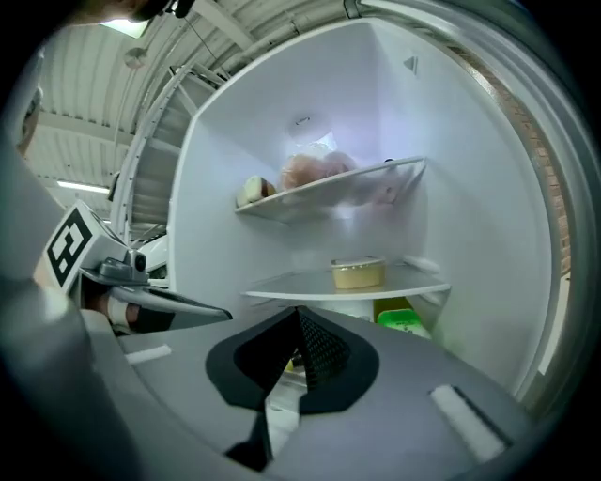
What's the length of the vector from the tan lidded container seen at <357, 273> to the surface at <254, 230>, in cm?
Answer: 28.9 cm.
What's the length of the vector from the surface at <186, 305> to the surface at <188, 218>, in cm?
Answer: 21.0 cm.
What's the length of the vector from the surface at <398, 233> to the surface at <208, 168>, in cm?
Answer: 56.3 cm.
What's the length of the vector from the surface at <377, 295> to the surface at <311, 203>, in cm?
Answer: 25.3 cm.
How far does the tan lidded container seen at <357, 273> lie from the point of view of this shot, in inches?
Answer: 9.8 in.
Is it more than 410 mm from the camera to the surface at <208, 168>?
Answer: No.
